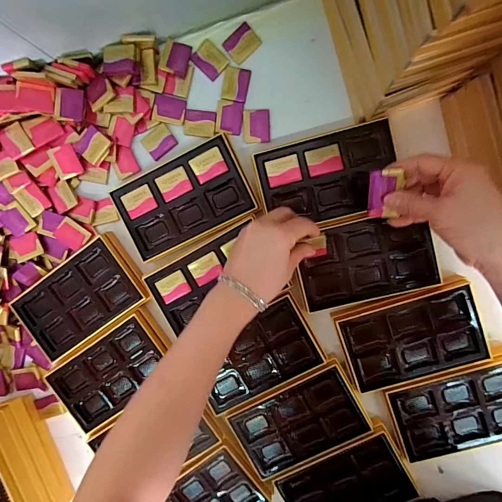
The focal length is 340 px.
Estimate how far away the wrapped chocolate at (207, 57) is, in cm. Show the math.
Edge pixels: (198, 47), (223, 71)
Real size: about 4.3 cm
Size in pixels = sqrt((223 - 198)^2 + (71 - 47)^2) = 35 px
Depth = focal length * real size / size in pixels = 340 * 4.3 / 35 = 41.8 cm
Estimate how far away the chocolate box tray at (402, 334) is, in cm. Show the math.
Edge pixels: (344, 356), (479, 315)
Real size: about 17.2 cm
Size in pixels = sqrt((479 - 344)^2 + (356 - 315)^2) = 141 px
Depth = focal length * real size / size in pixels = 340 * 17.2 / 141 = 41.5 cm
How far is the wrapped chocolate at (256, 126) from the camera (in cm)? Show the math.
Edge pixels: (256, 109), (256, 143)
Real size: about 4.3 cm
Size in pixels = 143 - 109 = 34 px
Depth = focal length * real size / size in pixels = 340 * 4.3 / 34 = 43.0 cm
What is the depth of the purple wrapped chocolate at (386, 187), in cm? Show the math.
Edge pixels: (386, 168), (386, 218)
Real size: about 4.9 cm
Size in pixels = 218 - 168 = 50 px
Depth = focal length * real size / size in pixels = 340 * 4.9 / 50 = 33.3 cm
